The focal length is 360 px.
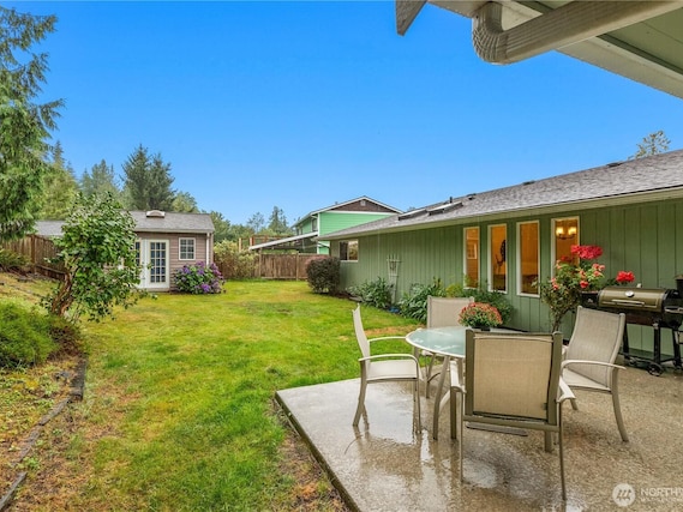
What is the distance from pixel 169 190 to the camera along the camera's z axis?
29883 mm

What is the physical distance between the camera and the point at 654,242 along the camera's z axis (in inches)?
199

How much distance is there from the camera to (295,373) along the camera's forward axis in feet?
15.0

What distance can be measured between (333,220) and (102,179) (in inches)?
1692

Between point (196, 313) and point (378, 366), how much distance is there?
6.82 meters

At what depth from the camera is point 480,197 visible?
9.60 m

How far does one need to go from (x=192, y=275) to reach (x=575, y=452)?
1307 cm

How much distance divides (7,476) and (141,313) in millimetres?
6753

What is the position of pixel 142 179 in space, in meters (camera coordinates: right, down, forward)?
(-16.24, -6.24, 29.05)

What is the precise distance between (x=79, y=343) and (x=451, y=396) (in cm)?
528

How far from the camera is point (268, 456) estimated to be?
272 cm

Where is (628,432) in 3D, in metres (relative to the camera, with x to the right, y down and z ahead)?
(2.29, 1.41, 2.87)

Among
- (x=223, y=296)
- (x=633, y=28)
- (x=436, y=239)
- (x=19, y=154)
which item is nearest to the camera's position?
(x=633, y=28)

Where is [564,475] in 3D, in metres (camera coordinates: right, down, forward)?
(1.40, 1.38, 2.25)

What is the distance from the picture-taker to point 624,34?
1.39 metres

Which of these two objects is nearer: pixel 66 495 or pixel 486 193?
pixel 66 495

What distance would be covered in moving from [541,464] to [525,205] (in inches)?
182

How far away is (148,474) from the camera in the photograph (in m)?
2.53

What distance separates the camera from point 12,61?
379 inches

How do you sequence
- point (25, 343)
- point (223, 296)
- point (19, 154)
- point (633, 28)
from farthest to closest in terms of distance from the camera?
point (223, 296) > point (19, 154) > point (25, 343) > point (633, 28)

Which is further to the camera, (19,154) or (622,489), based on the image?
(19,154)

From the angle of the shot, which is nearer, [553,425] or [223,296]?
[553,425]

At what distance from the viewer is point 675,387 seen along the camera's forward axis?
3.90 meters
